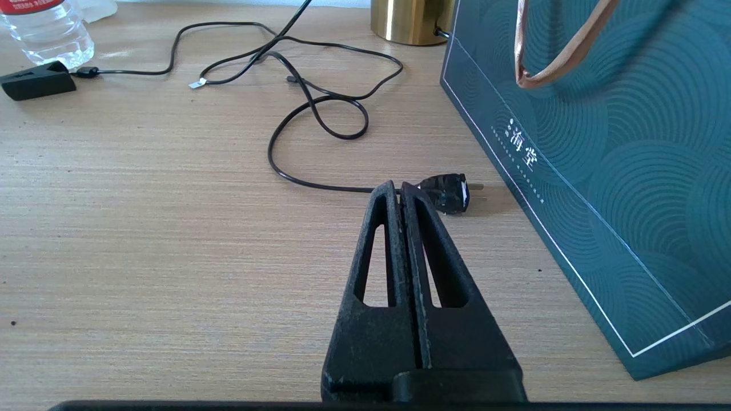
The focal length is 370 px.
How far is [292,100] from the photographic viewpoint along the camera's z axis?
0.384m

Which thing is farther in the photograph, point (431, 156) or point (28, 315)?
point (431, 156)

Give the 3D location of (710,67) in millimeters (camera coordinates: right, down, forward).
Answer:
(140, -57, 149)

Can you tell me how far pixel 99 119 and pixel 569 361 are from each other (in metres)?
0.448

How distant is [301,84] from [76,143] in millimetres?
219

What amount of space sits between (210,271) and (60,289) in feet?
0.321

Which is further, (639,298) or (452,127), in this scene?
(452,127)

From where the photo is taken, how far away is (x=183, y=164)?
0.320 meters

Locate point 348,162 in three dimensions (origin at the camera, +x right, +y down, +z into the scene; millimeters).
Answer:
(-17, -39, 328)

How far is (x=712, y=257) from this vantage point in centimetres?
16.1

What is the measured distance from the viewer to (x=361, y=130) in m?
0.350

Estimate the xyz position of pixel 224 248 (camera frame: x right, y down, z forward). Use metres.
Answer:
(-0.104, 0.030, 0.266)

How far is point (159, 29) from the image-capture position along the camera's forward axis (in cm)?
47.7

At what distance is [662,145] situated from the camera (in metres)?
0.174

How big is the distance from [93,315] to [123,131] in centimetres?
19.2

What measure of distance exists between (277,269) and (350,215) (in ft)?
0.229

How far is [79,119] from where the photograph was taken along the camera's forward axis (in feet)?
1.174

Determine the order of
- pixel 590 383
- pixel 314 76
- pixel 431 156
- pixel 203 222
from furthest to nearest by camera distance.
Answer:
pixel 314 76, pixel 431 156, pixel 203 222, pixel 590 383

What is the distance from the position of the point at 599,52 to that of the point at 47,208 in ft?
1.303

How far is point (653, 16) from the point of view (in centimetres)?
16.7

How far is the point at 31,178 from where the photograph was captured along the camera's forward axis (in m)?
0.306

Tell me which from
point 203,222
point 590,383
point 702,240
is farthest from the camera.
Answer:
point 203,222

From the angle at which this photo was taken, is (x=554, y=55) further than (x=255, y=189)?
No
